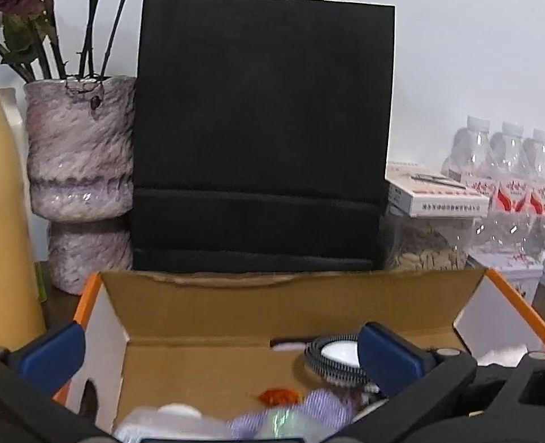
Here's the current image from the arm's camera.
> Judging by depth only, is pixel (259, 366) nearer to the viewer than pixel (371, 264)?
yes
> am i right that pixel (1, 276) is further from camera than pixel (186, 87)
no
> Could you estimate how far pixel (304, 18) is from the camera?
about 14.6 inches
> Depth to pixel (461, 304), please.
about 13.8 inches
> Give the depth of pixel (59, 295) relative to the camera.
about 16.8 inches
